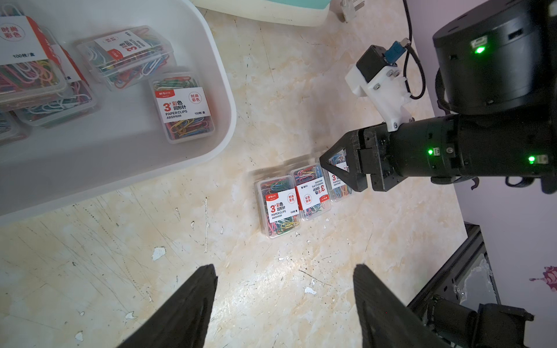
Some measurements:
I need to move sideways to line up with the storage box located at <231, 114>, and the move is 48 mm to the left.
In the wrist view, the vertical jog that puts the tool tip in line with the storage box located at <231, 114> is 45 mm up.
